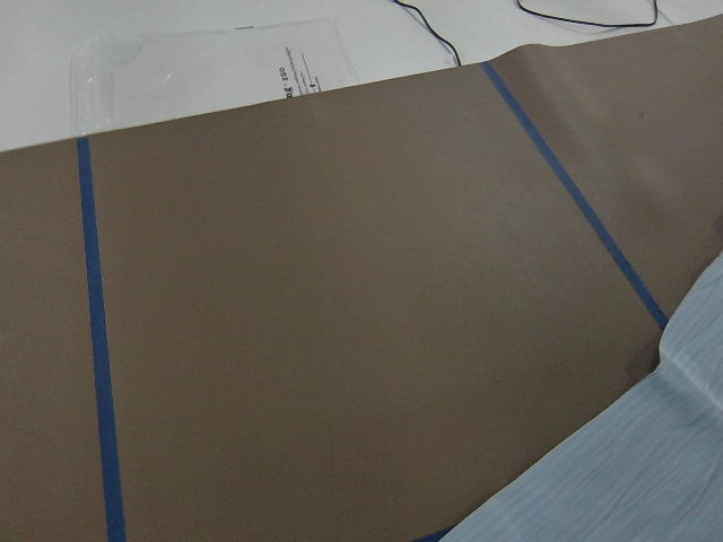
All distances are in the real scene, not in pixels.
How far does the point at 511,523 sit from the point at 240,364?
0.182m

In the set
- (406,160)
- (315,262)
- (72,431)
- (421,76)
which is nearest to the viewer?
(72,431)

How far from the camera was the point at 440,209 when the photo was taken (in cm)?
40.3

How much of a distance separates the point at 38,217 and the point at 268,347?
0.642 feet

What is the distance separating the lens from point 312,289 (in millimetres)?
359

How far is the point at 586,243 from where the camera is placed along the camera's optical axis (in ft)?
1.300

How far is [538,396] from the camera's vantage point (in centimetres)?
33.0

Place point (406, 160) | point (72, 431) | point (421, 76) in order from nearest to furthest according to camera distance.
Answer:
point (72, 431) < point (406, 160) < point (421, 76)

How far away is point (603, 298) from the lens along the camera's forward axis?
1.220 feet

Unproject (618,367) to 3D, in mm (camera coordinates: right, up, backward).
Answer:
(168, -61, -345)

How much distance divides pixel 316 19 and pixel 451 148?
35.7 cm

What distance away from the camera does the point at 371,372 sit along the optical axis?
331mm

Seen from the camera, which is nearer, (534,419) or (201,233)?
(534,419)

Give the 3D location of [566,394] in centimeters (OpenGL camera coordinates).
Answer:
(12.9, -7.6, -33.2)

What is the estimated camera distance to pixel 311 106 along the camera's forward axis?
1.485 ft

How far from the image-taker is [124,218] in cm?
37.8

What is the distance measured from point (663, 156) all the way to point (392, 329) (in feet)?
0.971

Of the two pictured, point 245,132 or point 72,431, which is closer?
point 72,431

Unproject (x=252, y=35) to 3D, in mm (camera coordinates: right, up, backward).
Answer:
(-137, 297, -654)

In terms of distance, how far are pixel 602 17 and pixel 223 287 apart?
69.0cm

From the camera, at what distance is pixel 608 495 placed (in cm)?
30.0

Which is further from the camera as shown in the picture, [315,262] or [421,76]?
[421,76]

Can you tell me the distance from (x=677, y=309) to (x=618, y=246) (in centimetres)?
6.1
